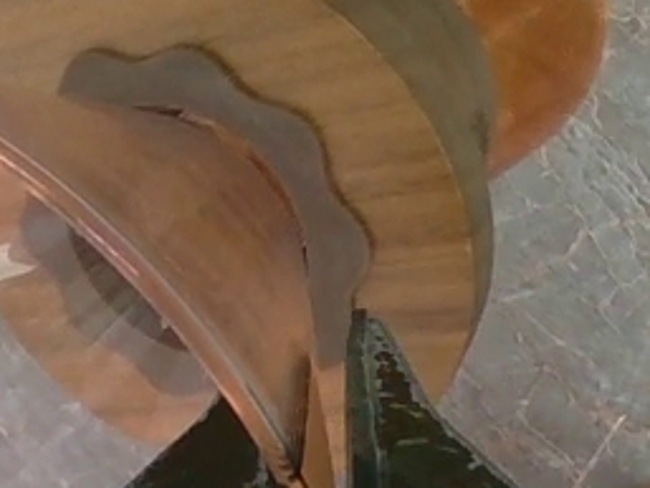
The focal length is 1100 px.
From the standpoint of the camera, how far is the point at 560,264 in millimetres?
317

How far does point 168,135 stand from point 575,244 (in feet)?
0.629

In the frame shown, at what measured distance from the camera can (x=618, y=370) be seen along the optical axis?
1.067 ft

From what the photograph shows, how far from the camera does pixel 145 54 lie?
154 mm

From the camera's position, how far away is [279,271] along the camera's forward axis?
139mm

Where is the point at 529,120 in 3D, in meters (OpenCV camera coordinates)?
(0.051, -0.031, 0.268)

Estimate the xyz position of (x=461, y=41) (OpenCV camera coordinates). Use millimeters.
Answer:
(25, -38, 201)

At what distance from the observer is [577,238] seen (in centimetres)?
31.1

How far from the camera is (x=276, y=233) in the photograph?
5.81 inches

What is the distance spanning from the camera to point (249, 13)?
14.9cm

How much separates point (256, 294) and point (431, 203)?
0.128ft

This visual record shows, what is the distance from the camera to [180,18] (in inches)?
5.94

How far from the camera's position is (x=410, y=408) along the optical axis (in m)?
0.104

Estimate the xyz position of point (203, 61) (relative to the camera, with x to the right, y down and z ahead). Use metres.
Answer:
(-0.017, -0.026, 0.152)

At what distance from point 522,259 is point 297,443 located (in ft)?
0.765
